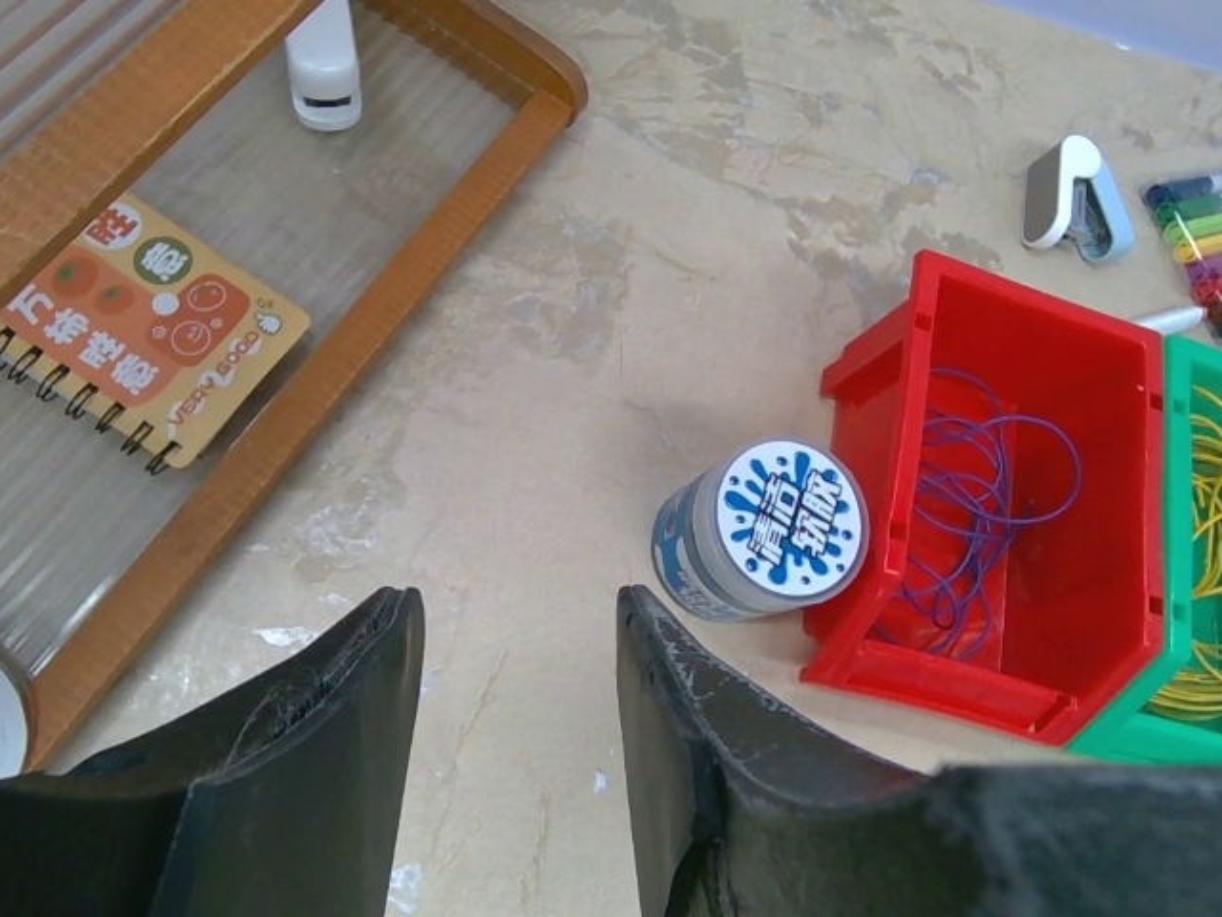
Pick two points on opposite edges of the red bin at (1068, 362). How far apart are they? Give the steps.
Actual size ≈ 18.4 cm
Edge pixels: (977, 721), (1009, 281)
Size in the image = √((1009 - 977)² + (721 - 281)²) = 441 px
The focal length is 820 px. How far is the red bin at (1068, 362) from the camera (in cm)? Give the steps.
Distance from the camera = focal length × actual size / size in the image = 820 × 18.4 / 441 = 34.2 cm
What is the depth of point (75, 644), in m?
0.286
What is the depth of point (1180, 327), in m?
0.452
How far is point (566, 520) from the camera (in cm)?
35.9
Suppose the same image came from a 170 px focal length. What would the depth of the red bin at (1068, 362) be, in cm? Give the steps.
Distance from the camera = focal length × actual size / size in the image = 170 × 18.4 / 441 = 7.1 cm
